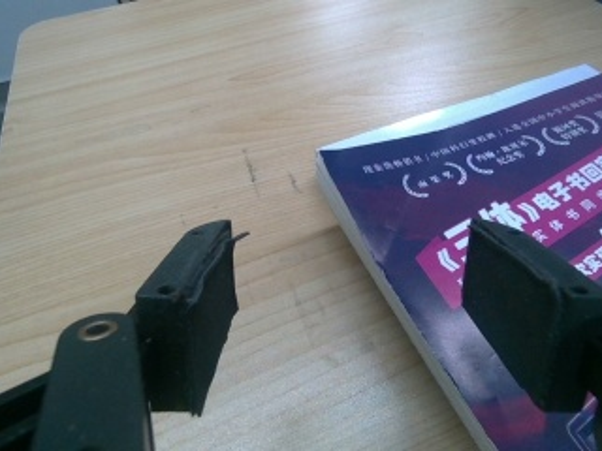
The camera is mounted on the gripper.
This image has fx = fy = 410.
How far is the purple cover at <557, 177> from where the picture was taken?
17.5 cm
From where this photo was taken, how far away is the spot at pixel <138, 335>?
6.8 cm
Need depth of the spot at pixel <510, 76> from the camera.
27.9 cm
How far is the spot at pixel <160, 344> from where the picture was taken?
7.1 cm
